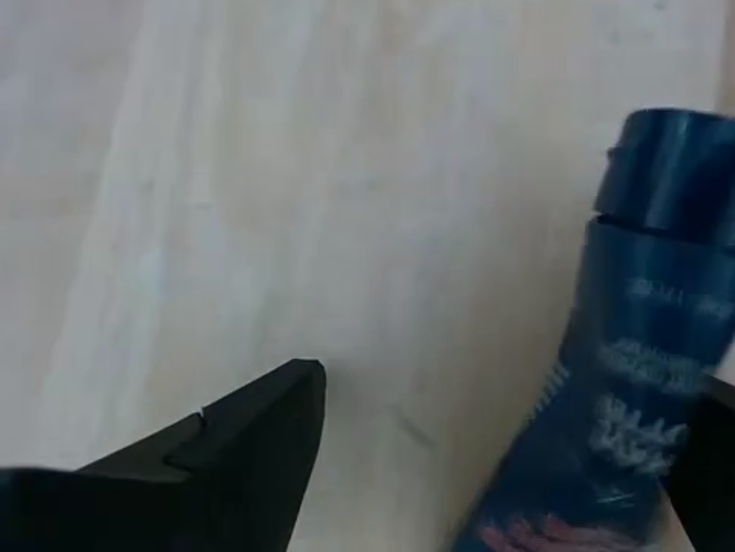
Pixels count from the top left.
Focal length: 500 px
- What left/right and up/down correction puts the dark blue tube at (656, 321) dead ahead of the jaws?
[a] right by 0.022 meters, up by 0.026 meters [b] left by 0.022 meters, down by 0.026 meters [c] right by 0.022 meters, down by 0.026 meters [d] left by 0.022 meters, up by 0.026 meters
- [a]
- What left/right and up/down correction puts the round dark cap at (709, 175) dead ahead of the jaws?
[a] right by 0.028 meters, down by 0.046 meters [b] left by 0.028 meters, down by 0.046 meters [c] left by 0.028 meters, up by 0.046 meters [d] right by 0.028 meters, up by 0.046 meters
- [d]
